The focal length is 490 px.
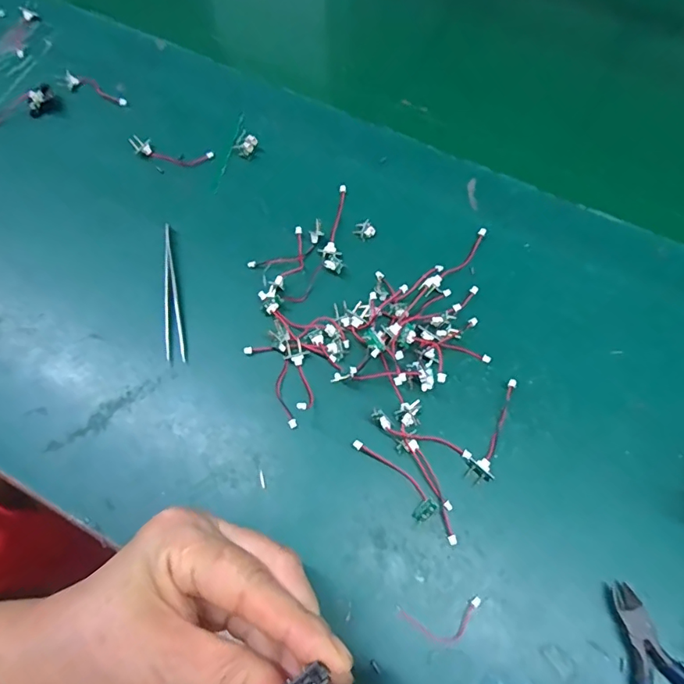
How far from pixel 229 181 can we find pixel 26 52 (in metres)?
0.240

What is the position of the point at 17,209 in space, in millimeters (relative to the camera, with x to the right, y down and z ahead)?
(-238, -97, 357)

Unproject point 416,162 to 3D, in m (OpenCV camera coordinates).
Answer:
(0.059, -0.141, 0.382)

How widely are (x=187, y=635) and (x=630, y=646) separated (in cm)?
21.8

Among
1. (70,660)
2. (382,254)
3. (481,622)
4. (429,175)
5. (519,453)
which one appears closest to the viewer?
(70,660)

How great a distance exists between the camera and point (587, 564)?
26.7 centimetres

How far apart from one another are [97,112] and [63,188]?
84mm

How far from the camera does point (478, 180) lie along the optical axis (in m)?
0.374

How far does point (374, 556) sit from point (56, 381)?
0.722ft

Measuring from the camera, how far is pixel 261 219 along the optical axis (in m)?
0.354

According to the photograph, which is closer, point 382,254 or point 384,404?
point 384,404

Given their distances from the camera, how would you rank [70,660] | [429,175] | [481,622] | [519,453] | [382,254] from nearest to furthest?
[70,660] < [481,622] < [519,453] < [382,254] < [429,175]

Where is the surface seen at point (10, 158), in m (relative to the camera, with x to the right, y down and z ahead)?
(-0.258, -0.143, 0.379)

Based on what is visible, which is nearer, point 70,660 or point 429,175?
point 70,660

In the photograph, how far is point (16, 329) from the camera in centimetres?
32.0

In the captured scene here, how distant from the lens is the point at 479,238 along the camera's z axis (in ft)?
1.147

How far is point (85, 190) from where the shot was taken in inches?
14.06

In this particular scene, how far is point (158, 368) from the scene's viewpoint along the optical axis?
12.10 inches

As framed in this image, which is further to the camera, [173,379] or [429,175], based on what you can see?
[429,175]

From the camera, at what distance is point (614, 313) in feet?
1.085

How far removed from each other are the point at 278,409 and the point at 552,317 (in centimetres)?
19.2

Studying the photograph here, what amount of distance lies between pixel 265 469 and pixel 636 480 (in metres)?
0.218

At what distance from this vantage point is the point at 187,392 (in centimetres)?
30.1
